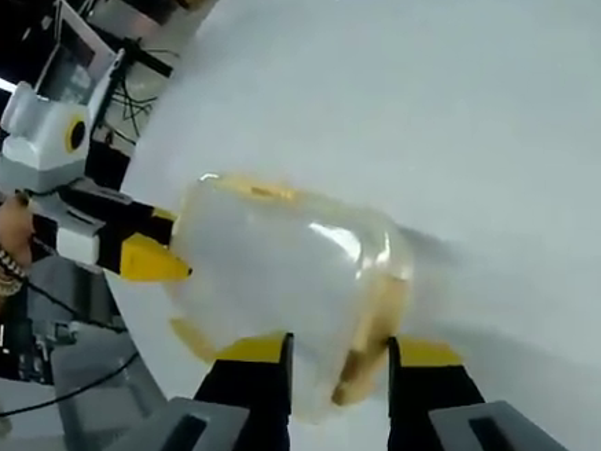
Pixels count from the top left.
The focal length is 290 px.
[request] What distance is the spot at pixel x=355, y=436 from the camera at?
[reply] About 17.1 centimeters
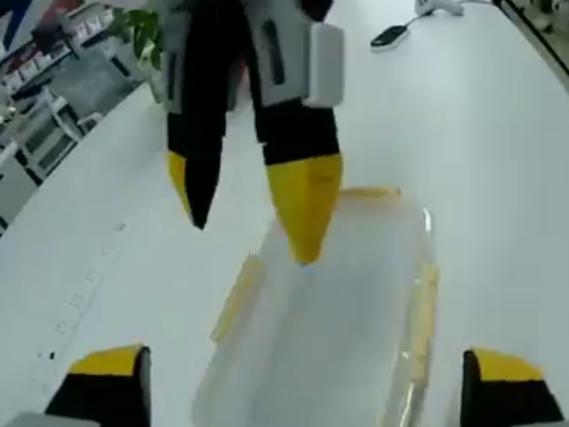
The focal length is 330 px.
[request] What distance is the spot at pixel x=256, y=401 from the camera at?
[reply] About 21.5 centimeters
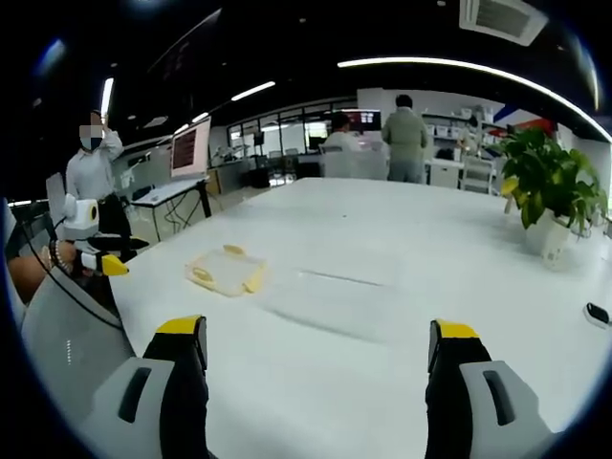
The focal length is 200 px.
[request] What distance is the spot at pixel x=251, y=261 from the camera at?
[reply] About 39.9 centimeters
